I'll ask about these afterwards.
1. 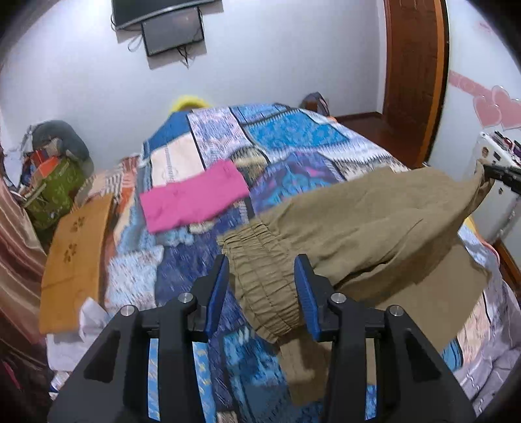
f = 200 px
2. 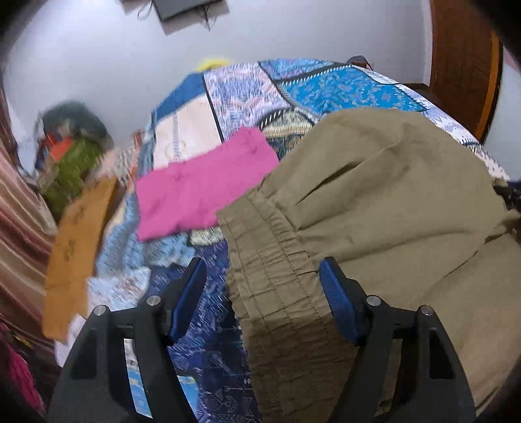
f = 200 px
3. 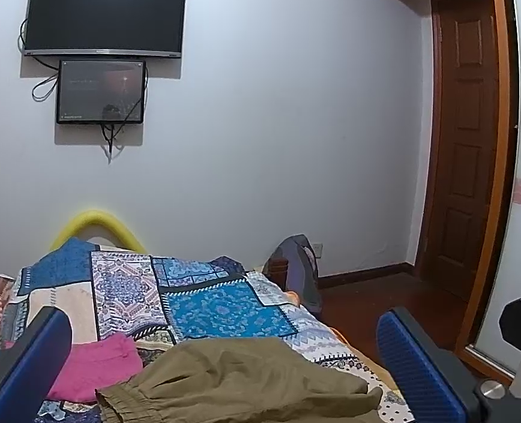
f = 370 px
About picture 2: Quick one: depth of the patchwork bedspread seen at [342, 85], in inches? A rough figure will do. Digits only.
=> 14
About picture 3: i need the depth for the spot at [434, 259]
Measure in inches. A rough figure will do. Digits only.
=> 93
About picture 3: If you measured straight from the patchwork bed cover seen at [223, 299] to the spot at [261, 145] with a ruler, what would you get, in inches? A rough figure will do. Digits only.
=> 46
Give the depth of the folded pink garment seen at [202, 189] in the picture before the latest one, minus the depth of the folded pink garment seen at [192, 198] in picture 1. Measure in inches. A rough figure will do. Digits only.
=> -6
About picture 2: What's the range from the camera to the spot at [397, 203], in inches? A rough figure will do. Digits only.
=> 5
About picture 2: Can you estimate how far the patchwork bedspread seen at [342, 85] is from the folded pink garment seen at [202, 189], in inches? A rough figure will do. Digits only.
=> 14
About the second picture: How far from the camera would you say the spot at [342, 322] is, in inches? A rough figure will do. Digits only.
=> 3
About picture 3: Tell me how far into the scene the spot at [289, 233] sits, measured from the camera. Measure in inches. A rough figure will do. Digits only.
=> 83
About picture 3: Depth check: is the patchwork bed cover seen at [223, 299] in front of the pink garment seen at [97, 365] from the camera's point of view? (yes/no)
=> no
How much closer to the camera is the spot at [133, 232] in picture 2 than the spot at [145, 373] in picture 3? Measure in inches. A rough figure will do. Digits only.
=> 9
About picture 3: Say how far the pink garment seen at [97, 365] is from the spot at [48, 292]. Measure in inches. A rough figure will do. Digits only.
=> 11
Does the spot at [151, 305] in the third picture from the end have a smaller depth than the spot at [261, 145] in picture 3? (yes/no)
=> yes
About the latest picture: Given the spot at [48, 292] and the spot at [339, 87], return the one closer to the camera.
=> spot at [48, 292]
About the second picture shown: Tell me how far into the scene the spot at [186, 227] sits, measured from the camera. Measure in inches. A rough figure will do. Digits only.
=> 11
